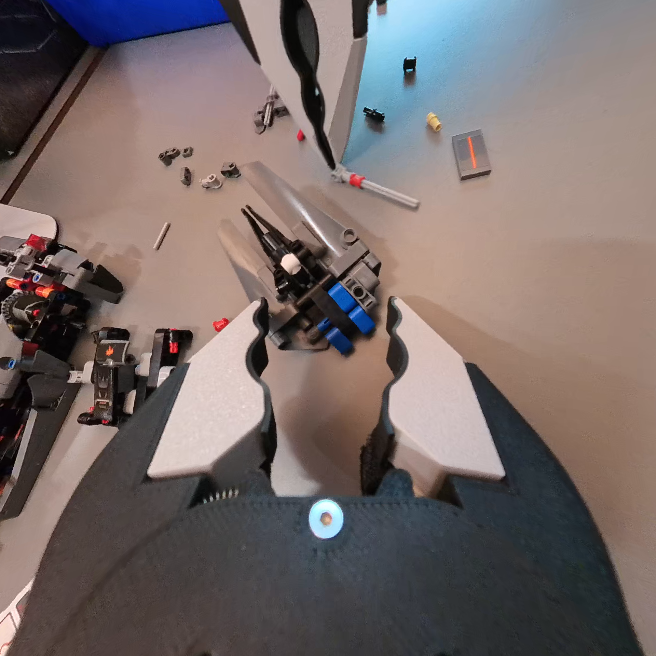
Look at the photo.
Measured from the camera, the thin grey rod at x=161, y=235 is 220 mm away.
The camera is separated from the smaller black sub-build at x=117, y=369 by 166 mm.
The range from the camera to the spot at pixel x=485, y=59 is 183 mm.
